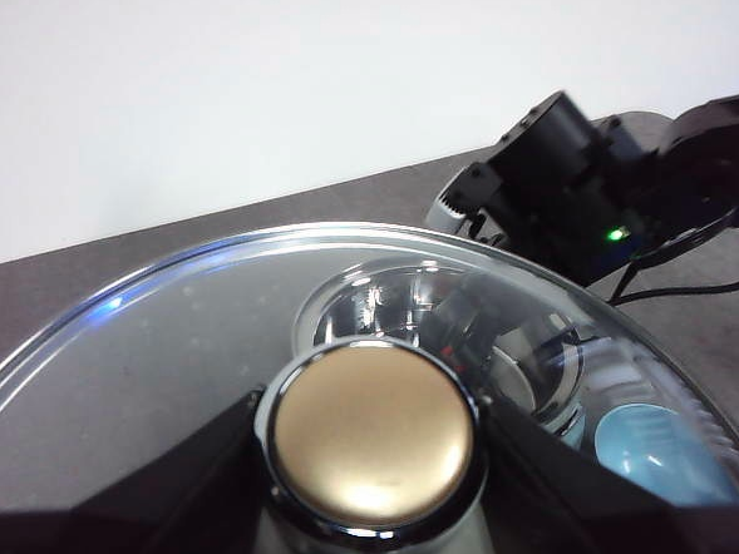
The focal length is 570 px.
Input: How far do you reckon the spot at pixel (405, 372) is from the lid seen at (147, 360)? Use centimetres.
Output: 10.0 centimetres.
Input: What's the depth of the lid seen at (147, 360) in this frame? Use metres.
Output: 0.173 metres.
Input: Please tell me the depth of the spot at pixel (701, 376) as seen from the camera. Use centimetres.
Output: 59.5 centimetres.
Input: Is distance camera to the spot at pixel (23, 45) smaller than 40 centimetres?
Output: Nope.
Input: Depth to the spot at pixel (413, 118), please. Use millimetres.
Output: 951 millimetres.
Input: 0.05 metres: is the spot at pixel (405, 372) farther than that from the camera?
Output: Yep.
